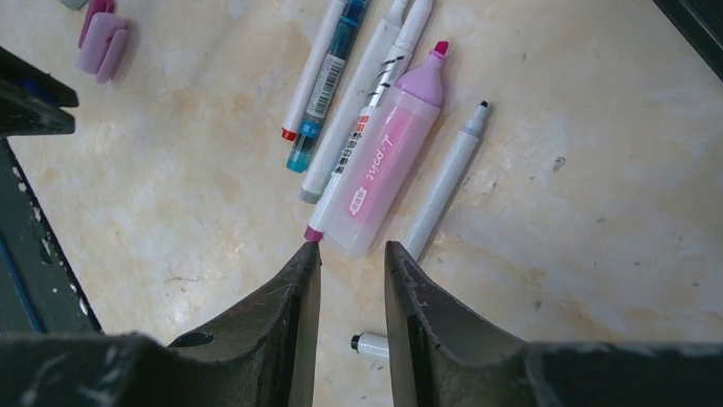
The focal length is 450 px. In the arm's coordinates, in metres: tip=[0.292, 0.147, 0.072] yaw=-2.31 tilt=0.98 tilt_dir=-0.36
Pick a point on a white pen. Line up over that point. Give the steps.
White pen: pixel (336, 7)
Where the gripper would land: (416, 237)
Offset right in the image ≈ -0.039 m
Offset up in the image ≈ 0.107 m
Image right, in the arm's axes = (cos(yaw), sin(yaw)) = (cos(-2.31), sin(-2.31)) = (-0.674, -0.739)
Image up, in the arm's axes = (-sin(yaw), cos(yaw)) = (0.739, -0.674)
Move = offset right × image right + offset up × image up = -0.039 × (-0.674, -0.739) + 0.107 × (0.739, -0.674) = (0.105, -0.043) m
Target = tip + move = (0.292, 0.147) + (0.105, -0.043) = (0.397, 0.104) m
Distance to move = √(0.105² + (-0.043)²) = 0.113 m
Lined up to begin with (within 0.02 m)? 0.113 ≥ 0.02, so no
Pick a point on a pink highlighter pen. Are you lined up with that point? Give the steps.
Pink highlighter pen: pixel (388, 149)
Where the gripper would land: (416, 237)
Offset right in the image ≈ -0.009 m
Offset up in the image ≈ 0.038 m
Image right, in the arm's axes = (cos(yaw), sin(yaw)) = (cos(-2.31), sin(-2.31)) = (-0.674, -0.739)
Image up, in the arm's axes = (-sin(yaw), cos(yaw)) = (0.739, -0.674)
Move = offset right × image right + offset up × image up = -0.009 × (-0.674, -0.739) + 0.038 × (0.739, -0.674) = (0.034, -0.019) m
Target = tip + move = (0.292, 0.147) + (0.034, -0.019) = (0.326, 0.128) m
Distance to move = √(0.034² + (-0.019)²) = 0.039 m
Lined up (within 0.02 m)? 0.039 ≥ 0.02, so no
